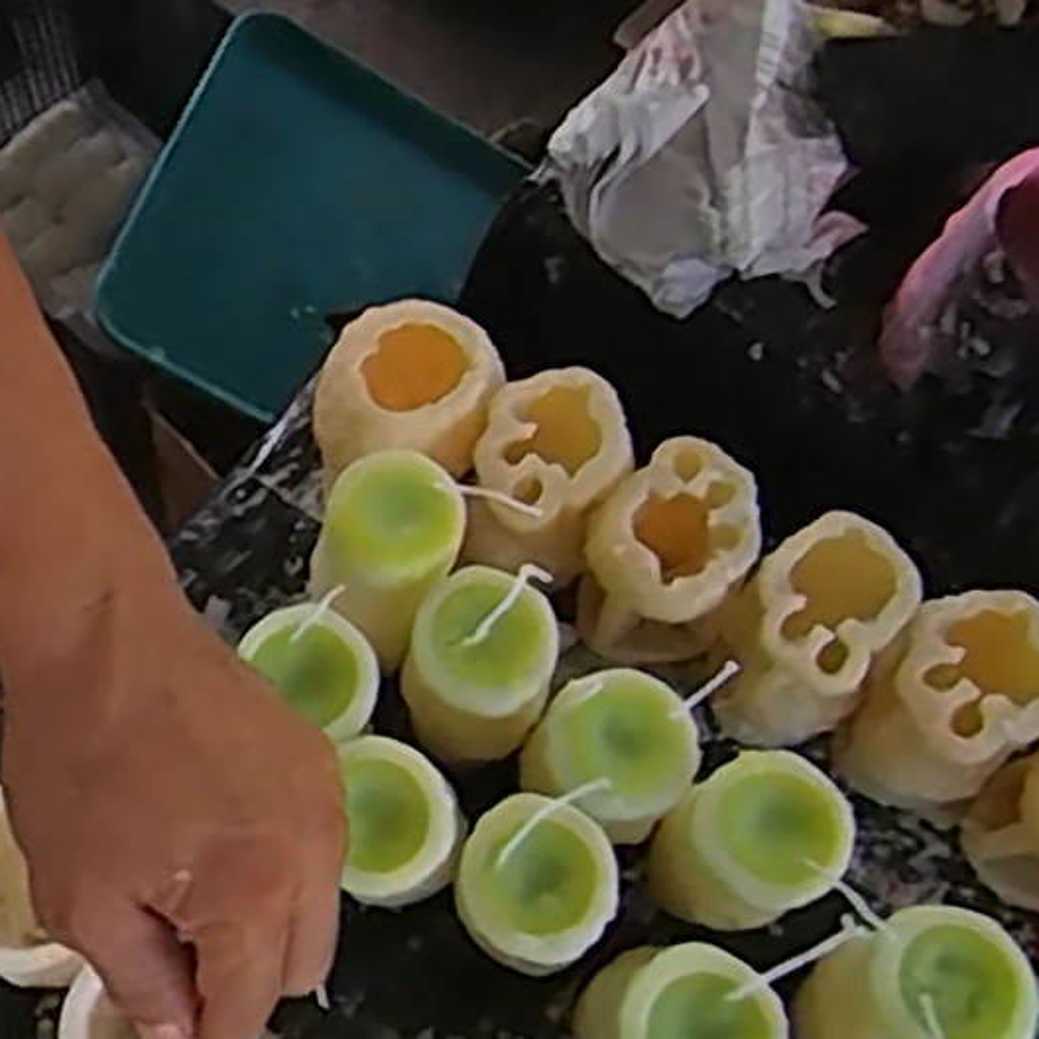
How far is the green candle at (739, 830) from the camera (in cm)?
48.4
